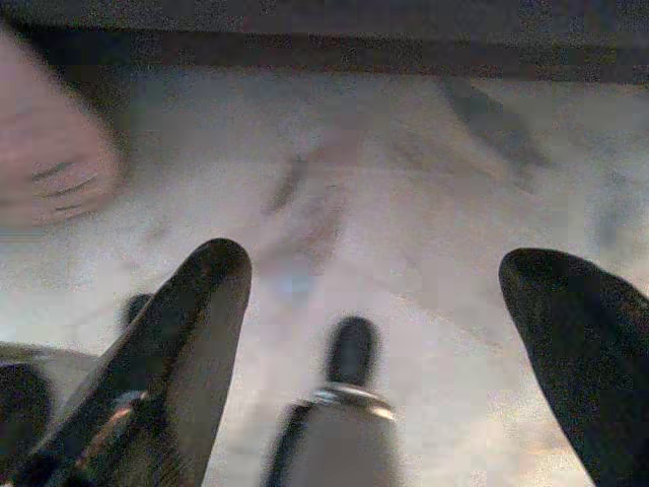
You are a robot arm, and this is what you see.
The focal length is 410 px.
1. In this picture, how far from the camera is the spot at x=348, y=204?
65.2 cm.
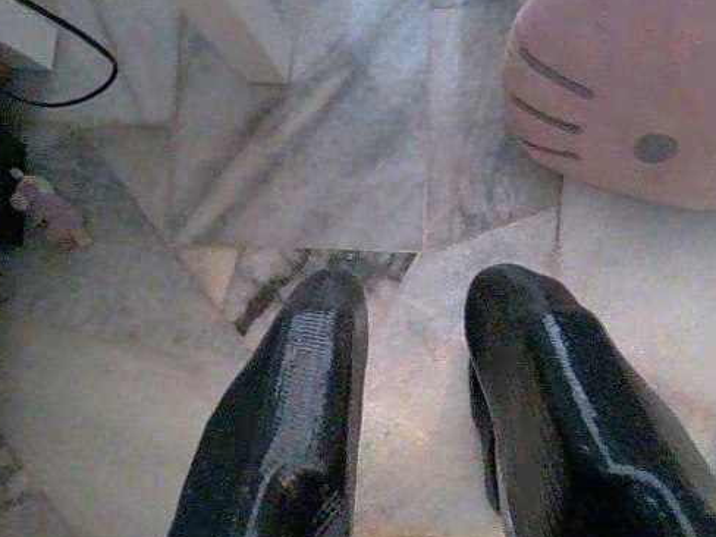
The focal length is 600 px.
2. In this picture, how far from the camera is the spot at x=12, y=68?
70.7 cm.
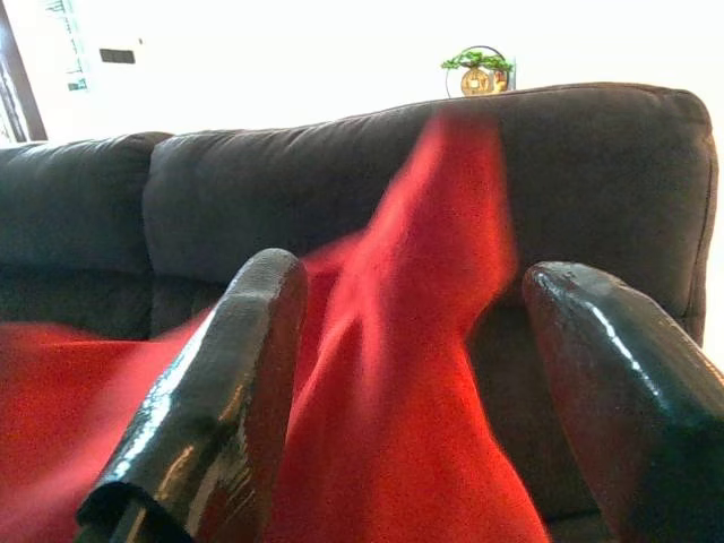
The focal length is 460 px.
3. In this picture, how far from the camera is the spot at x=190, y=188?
57.7 cm.
